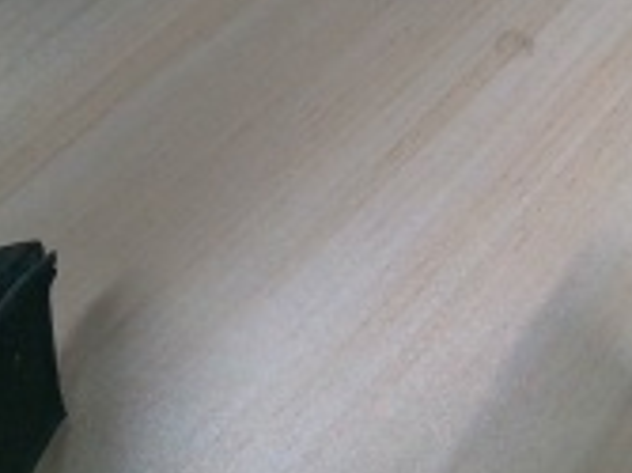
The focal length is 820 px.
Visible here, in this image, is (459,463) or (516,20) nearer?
(459,463)

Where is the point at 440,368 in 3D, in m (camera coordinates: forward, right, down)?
(0.108, 0.016, 0.017)

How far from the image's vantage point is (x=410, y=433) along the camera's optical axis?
10.4 cm

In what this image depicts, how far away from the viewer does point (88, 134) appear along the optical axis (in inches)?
4.85

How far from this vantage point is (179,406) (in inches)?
4.10

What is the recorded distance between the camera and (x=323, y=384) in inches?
4.19

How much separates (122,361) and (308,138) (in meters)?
0.043

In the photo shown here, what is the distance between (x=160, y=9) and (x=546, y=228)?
0.071 m

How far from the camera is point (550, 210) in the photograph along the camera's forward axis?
0.396 ft

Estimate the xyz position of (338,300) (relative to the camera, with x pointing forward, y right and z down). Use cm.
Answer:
(11.2, 0.3, 0.9)

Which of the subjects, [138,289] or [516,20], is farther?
[516,20]

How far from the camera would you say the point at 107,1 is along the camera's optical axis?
136mm

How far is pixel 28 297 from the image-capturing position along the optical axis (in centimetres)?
8.3

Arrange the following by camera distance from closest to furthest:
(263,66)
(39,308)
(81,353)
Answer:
(39,308), (81,353), (263,66)

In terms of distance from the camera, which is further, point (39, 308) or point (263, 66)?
point (263, 66)

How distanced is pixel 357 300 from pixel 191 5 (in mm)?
59

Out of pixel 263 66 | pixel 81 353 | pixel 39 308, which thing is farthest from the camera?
pixel 263 66

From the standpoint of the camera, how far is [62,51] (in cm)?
13.1

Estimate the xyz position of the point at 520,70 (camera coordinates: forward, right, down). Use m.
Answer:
(0.133, 0.032, -0.027)

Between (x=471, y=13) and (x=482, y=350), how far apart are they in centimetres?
6.0

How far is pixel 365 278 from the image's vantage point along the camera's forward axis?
0.114m

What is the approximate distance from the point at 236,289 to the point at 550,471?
0.046 m

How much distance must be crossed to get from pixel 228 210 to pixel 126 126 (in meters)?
0.022
